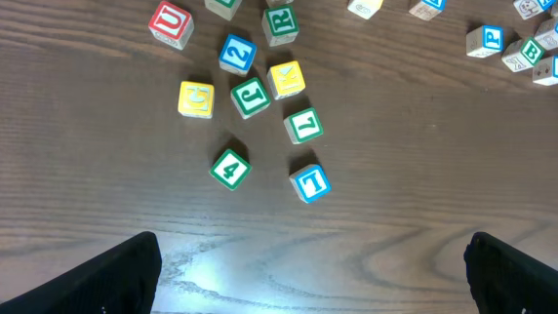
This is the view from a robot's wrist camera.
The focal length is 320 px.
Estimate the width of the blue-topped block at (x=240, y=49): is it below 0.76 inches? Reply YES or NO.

NO

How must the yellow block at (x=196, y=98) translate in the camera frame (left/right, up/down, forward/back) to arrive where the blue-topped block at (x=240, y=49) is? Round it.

Right by 2 inches, then up by 2 inches, then forward by 1 inch

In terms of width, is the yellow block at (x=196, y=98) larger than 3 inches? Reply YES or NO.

NO

